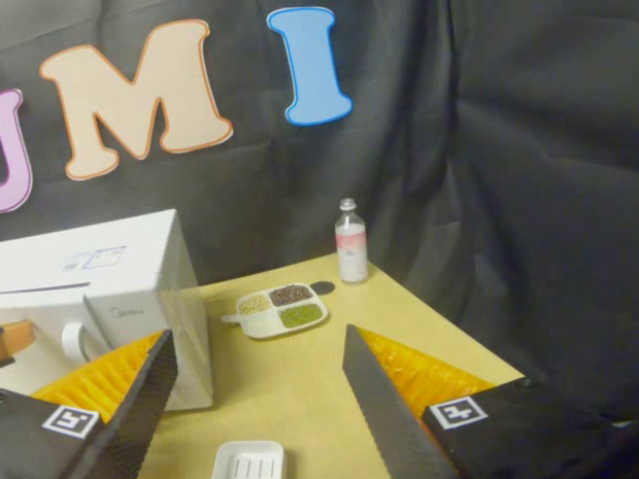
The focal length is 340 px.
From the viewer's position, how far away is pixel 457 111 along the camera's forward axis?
2.608 feet

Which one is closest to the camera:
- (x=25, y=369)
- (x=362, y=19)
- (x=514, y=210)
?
(x=25, y=369)

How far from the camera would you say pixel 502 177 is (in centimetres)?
75.5

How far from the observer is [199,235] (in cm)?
69.1

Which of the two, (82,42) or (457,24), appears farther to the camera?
(457,24)

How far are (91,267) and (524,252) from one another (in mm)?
935

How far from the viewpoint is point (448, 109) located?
0.783 meters

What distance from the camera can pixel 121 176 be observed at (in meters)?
0.576

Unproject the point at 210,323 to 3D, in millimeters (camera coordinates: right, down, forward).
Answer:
(-201, 191, 600)

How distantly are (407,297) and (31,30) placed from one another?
1.021 m

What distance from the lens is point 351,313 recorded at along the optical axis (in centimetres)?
59.6

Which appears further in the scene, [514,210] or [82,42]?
[514,210]

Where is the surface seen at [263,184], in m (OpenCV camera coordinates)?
(-0.120, -0.133, 0.698)

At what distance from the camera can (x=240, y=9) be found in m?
0.507

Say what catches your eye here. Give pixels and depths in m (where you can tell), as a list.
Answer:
- divided food dish [281,308]: 0.617 m
- small clear bottle [351,242]

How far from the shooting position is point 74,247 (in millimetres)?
390

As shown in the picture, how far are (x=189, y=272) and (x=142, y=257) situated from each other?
0.625 ft

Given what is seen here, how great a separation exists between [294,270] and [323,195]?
0.686 feet
